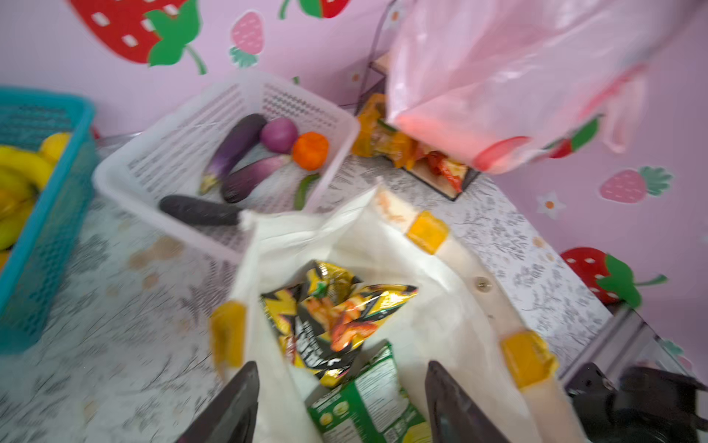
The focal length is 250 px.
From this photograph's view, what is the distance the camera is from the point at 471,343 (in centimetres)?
27.3

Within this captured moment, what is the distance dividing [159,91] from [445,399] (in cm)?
62.7

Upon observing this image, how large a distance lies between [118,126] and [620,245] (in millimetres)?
1046

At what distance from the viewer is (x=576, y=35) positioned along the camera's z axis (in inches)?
7.18

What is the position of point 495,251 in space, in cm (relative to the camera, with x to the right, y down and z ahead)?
(32.8, 4.0, 53.4)

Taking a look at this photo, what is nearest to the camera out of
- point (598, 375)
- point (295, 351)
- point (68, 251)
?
point (295, 351)

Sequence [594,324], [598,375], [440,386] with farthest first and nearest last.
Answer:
1. [594,324]
2. [598,375]
3. [440,386]

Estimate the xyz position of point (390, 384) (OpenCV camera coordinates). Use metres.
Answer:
(0.061, 0.182, 0.316)

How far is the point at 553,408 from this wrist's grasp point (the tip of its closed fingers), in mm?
221

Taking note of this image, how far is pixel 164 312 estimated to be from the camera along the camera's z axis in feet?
1.13

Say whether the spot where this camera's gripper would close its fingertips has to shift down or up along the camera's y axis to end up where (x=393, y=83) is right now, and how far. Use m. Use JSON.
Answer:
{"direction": "up", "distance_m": 0.191}

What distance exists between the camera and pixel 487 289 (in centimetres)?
25.8

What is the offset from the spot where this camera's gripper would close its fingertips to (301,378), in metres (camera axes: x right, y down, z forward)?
(-0.057, 0.136, 0.246)

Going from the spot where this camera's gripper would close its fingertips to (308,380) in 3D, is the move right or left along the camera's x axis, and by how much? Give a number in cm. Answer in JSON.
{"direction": "left", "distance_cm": 4.8}

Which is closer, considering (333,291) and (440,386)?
(440,386)

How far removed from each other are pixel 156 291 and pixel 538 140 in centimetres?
48.2

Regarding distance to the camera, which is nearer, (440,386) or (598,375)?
(440,386)

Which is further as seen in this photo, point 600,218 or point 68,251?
point 600,218

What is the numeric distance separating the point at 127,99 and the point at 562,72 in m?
0.64

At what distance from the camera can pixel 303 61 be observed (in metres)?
0.56

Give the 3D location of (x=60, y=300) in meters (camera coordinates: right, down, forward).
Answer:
(-0.372, 0.083, 0.323)

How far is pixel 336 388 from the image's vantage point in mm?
322

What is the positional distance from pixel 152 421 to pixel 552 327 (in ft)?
2.15

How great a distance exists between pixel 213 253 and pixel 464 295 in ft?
0.97

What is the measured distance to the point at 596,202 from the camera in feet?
1.75

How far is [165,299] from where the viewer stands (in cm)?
35.1

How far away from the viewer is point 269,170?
0.47 metres
